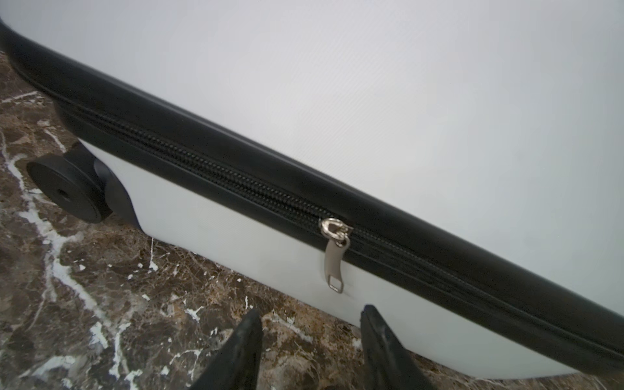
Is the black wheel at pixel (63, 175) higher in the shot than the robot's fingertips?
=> yes
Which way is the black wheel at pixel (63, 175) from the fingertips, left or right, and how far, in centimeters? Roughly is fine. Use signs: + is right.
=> -17
